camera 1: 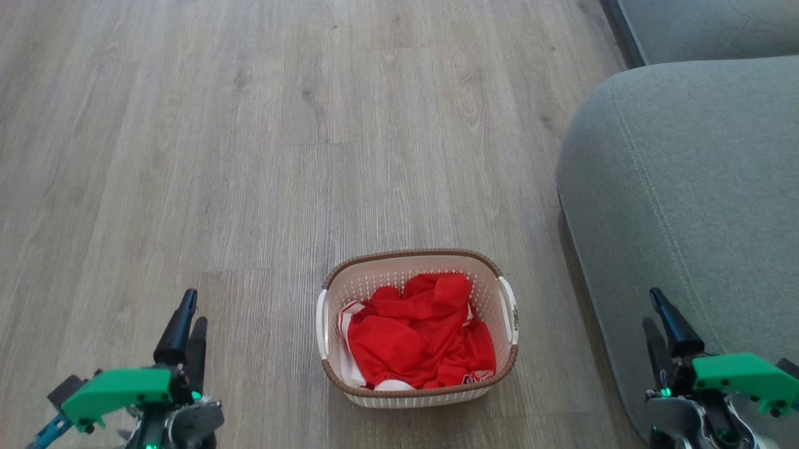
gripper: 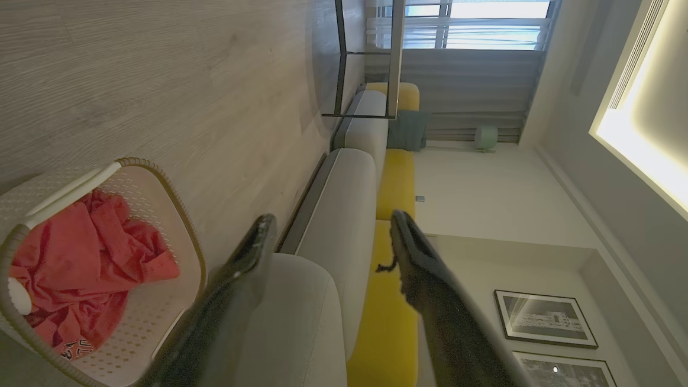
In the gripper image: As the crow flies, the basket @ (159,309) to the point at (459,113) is 4.2 m.
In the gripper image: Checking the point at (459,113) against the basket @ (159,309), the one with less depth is the basket @ (159,309).
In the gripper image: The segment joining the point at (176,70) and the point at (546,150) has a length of 4.5 m.
